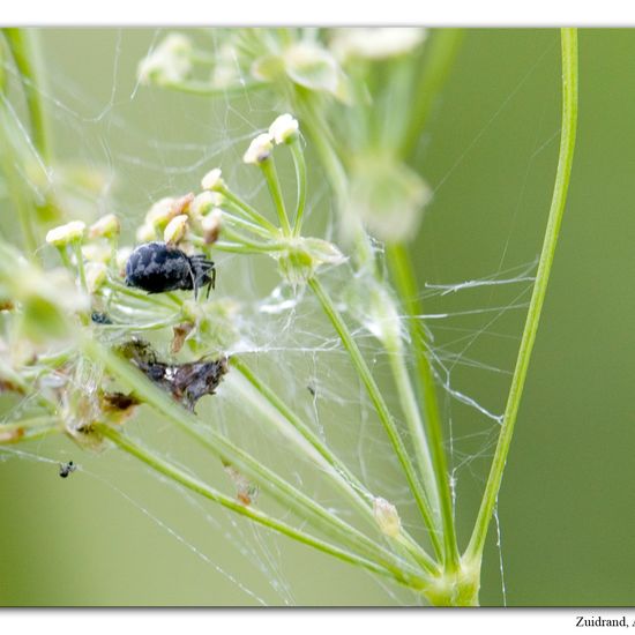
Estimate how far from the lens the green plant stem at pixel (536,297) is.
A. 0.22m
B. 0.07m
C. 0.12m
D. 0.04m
B. 0.07m
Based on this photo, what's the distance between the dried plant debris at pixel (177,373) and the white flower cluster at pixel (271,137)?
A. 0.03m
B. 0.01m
B. 0.01m
